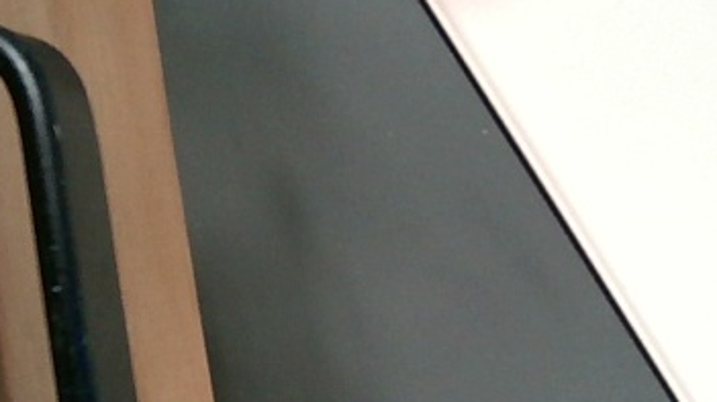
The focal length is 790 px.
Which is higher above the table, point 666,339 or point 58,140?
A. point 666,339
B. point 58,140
B
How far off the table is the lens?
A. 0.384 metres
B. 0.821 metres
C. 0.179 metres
A
